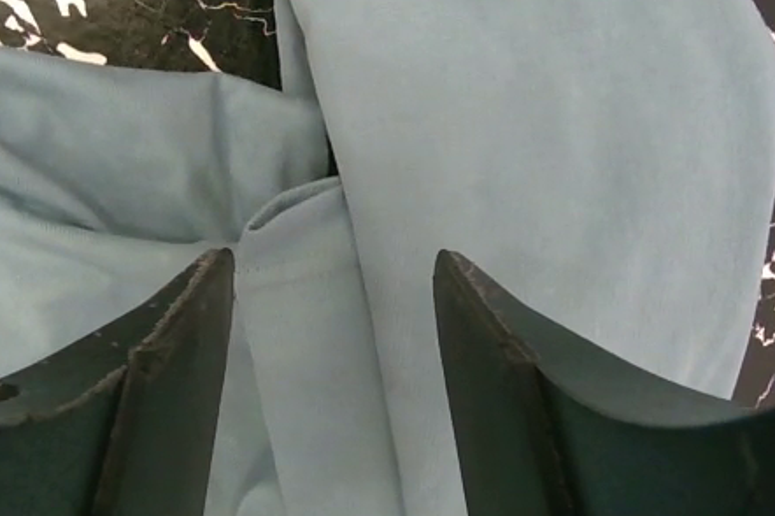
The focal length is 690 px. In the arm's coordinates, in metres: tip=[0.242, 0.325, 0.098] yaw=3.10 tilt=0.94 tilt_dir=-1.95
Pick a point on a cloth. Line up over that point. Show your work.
Cloth: pixel (525, 39)
Where the gripper would land: (267, 248)
Error right in the image ≈ 0.080 m
Error up in the image ≈ 0.060 m
Image right, in the arm's axes = (cos(yaw), sin(yaw)) = (cos(3.10), sin(3.10)) = (-0.999, 0.042)
Image up, in the arm's axes = (-sin(yaw), cos(yaw)) = (-0.042, -0.999)
Move = error right · image right + error up · image up = 0.080 · (-0.999, 0.042) + 0.060 · (-0.042, -0.999) = (-0.082, -0.057) m
Goal = tip + move = (0.242, 0.325) + (-0.082, -0.057) = (0.160, 0.268) m
Length of the move = √((-0.082)² + (-0.057)²) = 0.100 m
Lined up before the move (within 0.02 m)? 0.100 ≥ 0.02, so no
